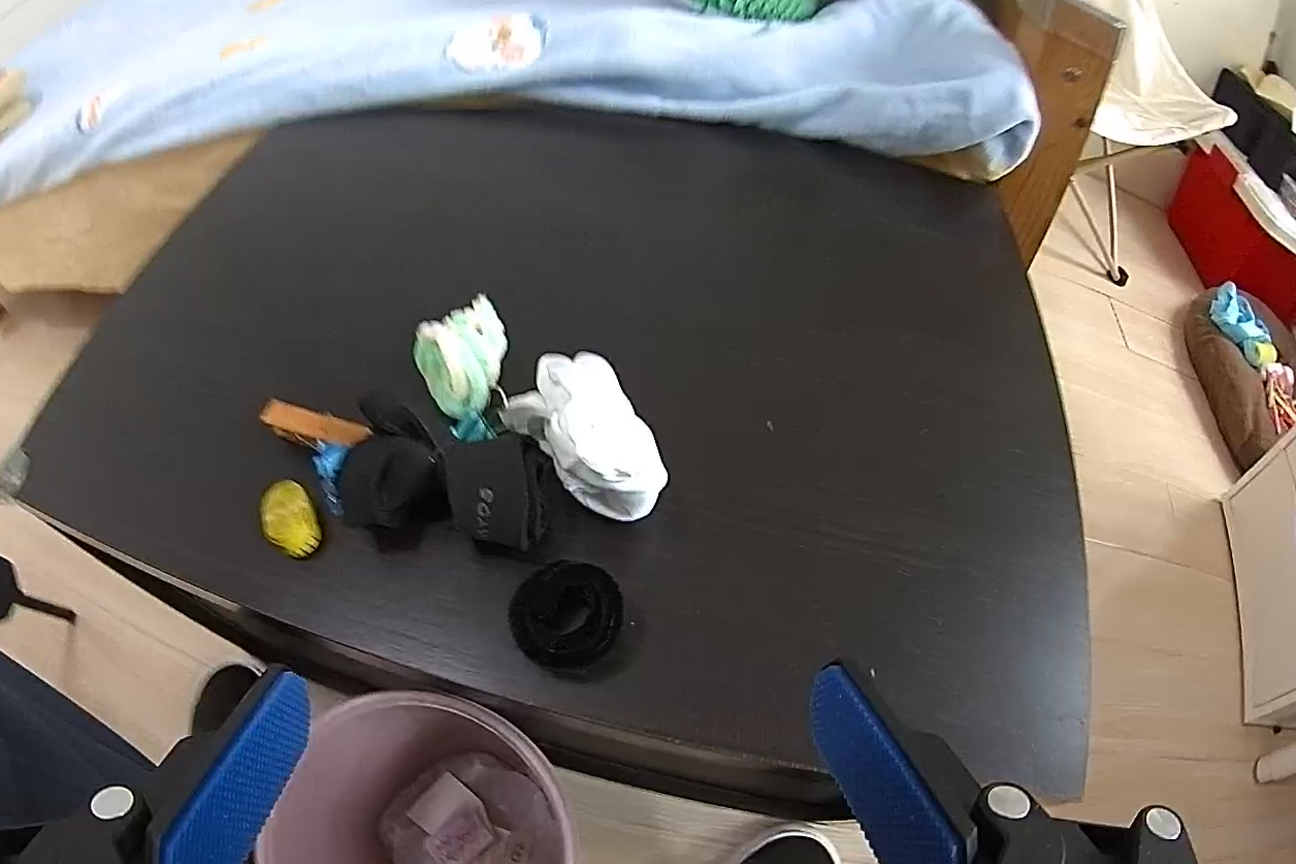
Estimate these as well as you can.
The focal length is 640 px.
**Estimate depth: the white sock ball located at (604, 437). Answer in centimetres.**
That's 20.5 centimetres.

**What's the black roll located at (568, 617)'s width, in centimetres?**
It's about 3.9 centimetres across.

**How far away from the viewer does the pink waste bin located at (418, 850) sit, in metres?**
About 0.479 metres from the camera.

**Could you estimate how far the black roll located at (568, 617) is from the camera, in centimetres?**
Roughly 20.6 centimetres from the viewpoint.

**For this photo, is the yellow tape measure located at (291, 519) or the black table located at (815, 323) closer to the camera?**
It looks like the yellow tape measure is nearer.

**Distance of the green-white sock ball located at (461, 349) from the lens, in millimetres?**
Roughly 245 millimetres from the viewpoint.

